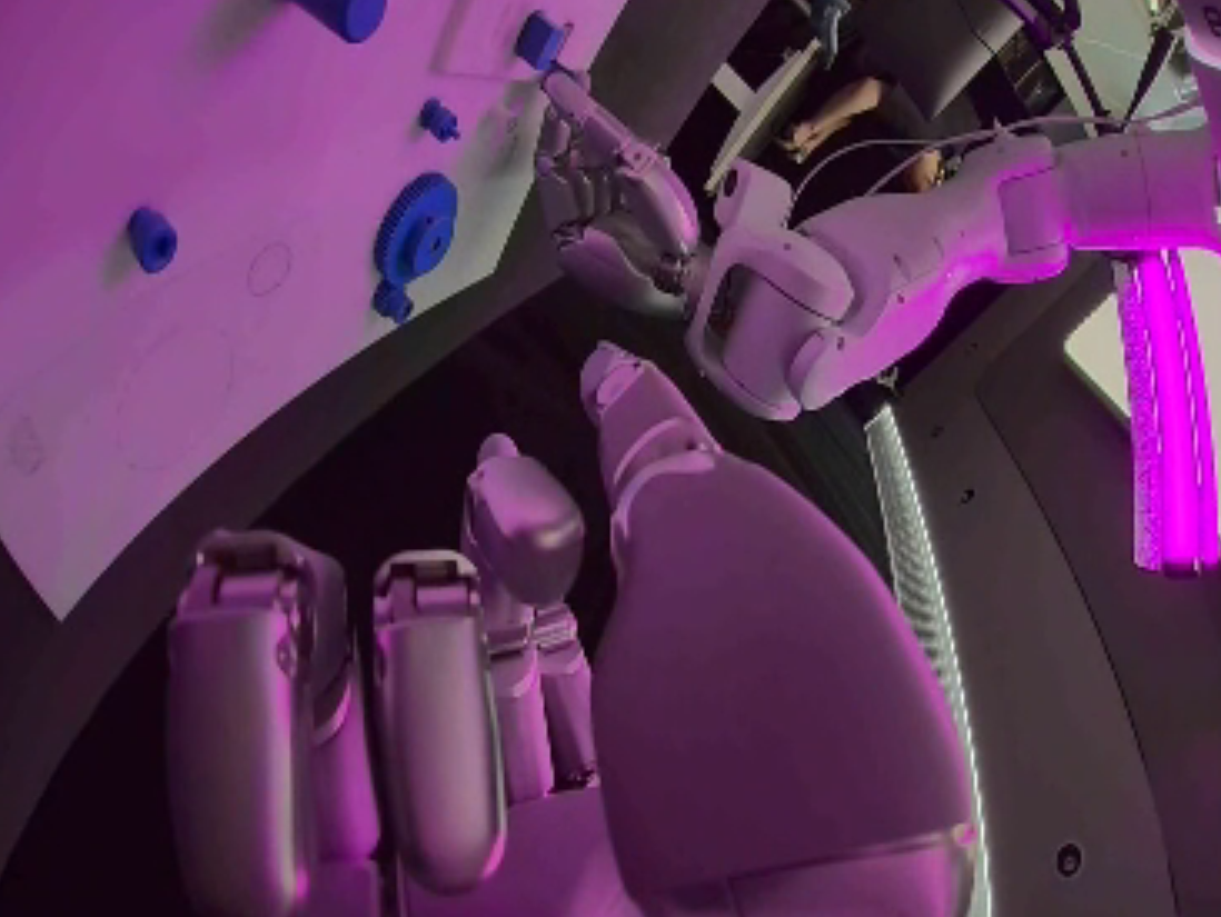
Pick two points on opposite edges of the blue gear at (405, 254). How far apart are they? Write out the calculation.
Actual size ≈ 7.8 cm
Edge pixels: (377, 312), (444, 178)
Size in pixels = sqrt((444 - 377)^2 + (312 - 178)^2) = 150 px
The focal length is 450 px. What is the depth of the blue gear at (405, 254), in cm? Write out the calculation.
Depth = focal length * actual size / size in pixels = 450 * 7.8 / 150 = 23.4 cm
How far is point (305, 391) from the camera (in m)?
0.25
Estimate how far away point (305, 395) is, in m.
0.25
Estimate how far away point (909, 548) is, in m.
1.90
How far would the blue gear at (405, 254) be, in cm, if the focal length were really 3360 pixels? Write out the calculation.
Depth = focal length * actual size / size in pixels = 3360 * 7.8 / 150 = 174.7 cm
